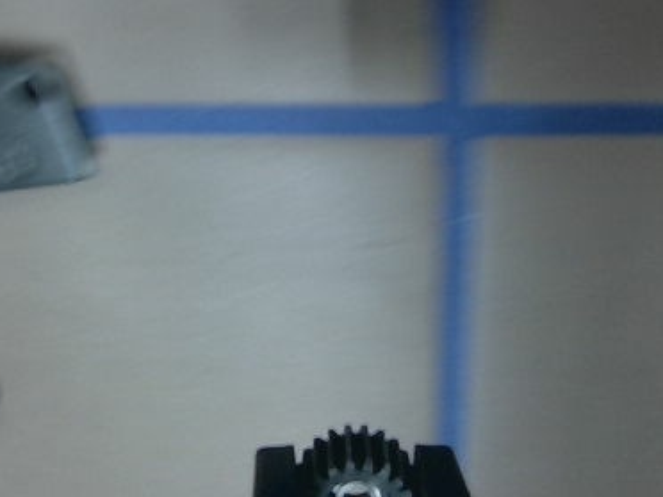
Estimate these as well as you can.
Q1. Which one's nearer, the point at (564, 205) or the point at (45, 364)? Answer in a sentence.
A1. The point at (564, 205) is closest.

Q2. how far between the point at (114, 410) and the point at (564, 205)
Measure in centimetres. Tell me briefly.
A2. 16.1 cm

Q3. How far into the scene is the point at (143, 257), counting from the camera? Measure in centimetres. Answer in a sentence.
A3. I'd say 24.7 cm.

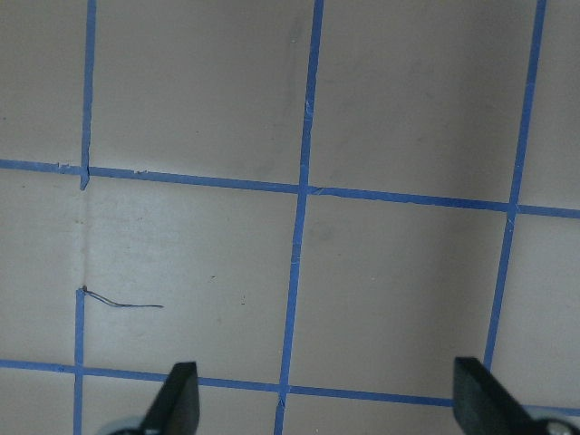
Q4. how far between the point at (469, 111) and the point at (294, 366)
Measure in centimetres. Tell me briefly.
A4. 35.5 cm

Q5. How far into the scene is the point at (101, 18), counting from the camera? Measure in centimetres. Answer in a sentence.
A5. I'd say 44.8 cm.

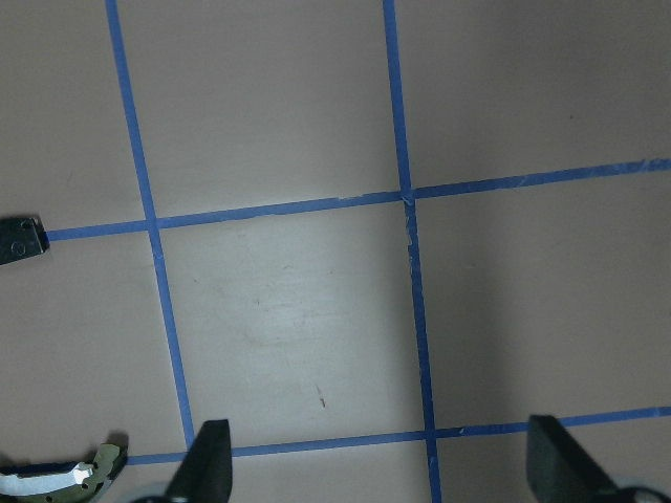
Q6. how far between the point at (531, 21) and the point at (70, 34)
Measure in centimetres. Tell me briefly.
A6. 40.2 cm

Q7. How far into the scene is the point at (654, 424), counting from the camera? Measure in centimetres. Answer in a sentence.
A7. I'd say 47.4 cm.

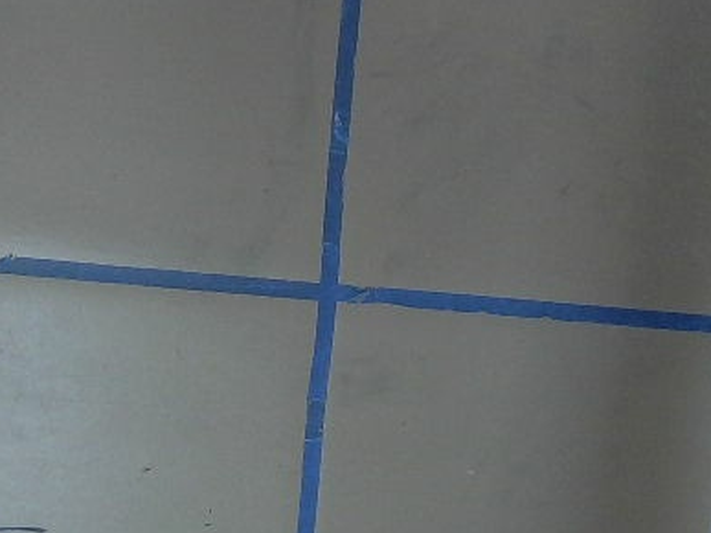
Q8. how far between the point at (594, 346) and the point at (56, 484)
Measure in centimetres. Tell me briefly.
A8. 31.5 cm

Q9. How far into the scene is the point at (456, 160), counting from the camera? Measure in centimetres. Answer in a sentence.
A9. I'd say 47.3 cm.

